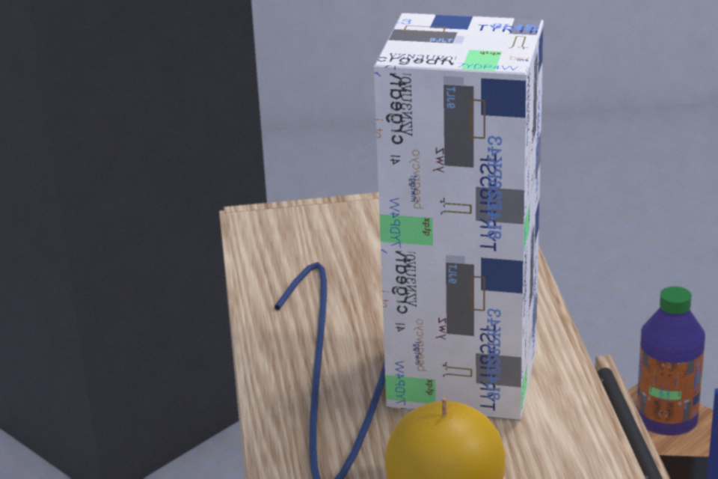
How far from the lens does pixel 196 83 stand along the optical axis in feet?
8.958

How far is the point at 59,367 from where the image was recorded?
9.280ft

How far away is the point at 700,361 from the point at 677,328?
0.047m

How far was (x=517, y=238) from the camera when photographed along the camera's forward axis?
0.818 metres

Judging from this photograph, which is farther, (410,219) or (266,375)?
(266,375)

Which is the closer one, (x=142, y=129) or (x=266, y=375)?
(x=266, y=375)

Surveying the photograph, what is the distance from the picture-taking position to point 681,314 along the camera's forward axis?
1.513 metres

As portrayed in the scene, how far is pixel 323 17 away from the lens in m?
4.112

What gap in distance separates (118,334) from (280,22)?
1.526 m

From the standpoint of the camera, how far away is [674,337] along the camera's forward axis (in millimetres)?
1512

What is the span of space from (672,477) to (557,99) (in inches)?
112.45

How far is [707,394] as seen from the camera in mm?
3138

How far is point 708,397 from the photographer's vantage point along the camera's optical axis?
312.9 centimetres

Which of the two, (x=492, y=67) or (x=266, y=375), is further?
(x=266, y=375)

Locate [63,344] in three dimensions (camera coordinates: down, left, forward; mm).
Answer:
(187, 524, 2781)

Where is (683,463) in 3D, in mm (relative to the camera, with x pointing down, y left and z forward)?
(216, -314, 1510)

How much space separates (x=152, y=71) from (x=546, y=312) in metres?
1.771
